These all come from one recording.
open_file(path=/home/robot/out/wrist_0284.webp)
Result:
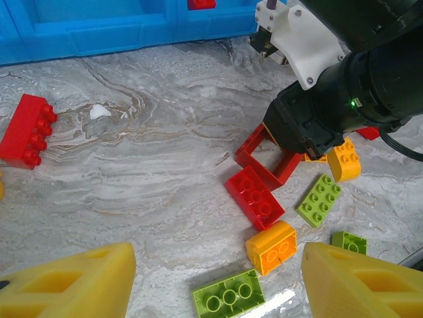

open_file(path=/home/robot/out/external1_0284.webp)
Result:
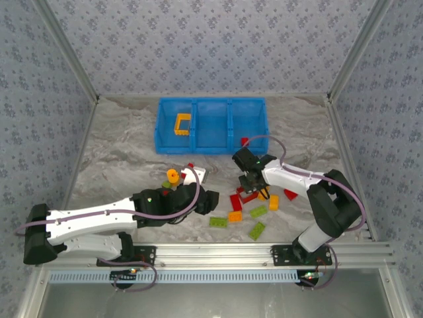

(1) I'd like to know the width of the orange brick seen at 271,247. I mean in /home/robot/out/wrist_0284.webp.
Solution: roughly 3.9 cm
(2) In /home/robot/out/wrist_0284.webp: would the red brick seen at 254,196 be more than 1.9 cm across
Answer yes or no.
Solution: yes
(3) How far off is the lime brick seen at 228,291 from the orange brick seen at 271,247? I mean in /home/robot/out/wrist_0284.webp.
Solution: About 5.7 cm.
